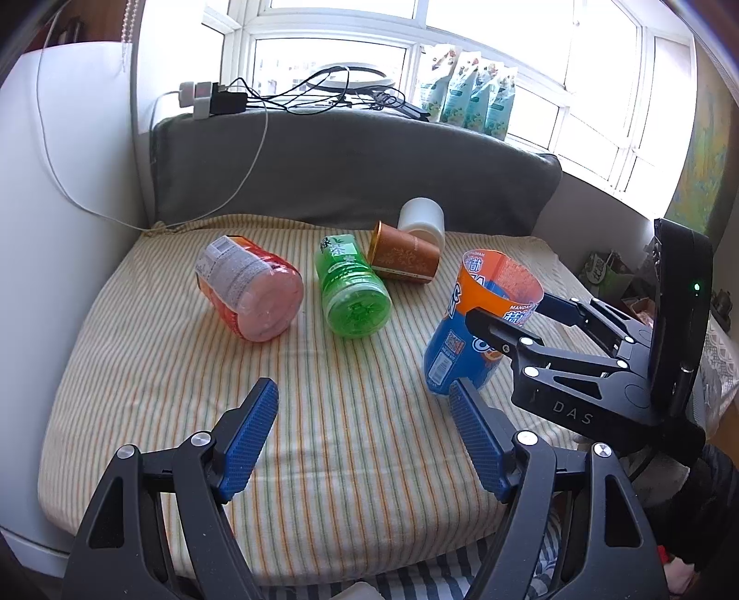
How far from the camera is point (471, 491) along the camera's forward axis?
0.589 feet

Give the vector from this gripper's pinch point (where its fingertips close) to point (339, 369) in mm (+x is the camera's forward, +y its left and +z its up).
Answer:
(128, 23, -24)

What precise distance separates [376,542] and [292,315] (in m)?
0.222

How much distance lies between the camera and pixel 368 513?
0.164m

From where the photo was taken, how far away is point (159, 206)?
1.355 ft

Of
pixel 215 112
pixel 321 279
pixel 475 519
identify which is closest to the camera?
pixel 475 519

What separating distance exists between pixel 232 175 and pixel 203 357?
1.085 feet

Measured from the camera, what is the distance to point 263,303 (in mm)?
241

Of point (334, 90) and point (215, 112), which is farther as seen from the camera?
point (334, 90)

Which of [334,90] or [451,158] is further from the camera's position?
[334,90]

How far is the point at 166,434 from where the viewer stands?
0.178m

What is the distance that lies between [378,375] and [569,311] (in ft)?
0.577

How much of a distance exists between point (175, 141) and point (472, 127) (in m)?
0.671

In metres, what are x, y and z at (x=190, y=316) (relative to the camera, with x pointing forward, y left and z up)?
(0.280, 0.197, -0.011)

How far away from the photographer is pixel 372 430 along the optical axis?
216 mm

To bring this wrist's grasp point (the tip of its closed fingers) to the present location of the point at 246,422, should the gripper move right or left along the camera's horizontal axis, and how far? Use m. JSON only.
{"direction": "left", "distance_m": 0.039}

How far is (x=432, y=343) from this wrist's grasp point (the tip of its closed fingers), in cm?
11.7

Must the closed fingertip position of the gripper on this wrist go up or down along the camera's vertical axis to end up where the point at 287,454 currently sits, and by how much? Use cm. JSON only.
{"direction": "down", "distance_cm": 7.8}

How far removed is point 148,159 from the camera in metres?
0.359

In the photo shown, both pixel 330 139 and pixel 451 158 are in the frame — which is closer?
pixel 330 139

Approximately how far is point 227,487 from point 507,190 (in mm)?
637

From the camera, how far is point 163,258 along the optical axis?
34.8 cm

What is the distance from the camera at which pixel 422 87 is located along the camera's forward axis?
1.741 feet

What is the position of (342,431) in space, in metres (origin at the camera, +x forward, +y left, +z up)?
(0.213, 0.017, -0.100)

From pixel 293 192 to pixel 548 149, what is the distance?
1.528 meters

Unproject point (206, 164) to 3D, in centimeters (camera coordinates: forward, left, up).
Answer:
(39.1, 27.4, 24.6)

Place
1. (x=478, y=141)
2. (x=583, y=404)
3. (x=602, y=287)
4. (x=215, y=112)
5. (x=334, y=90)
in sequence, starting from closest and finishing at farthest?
(x=583, y=404)
(x=215, y=112)
(x=478, y=141)
(x=334, y=90)
(x=602, y=287)
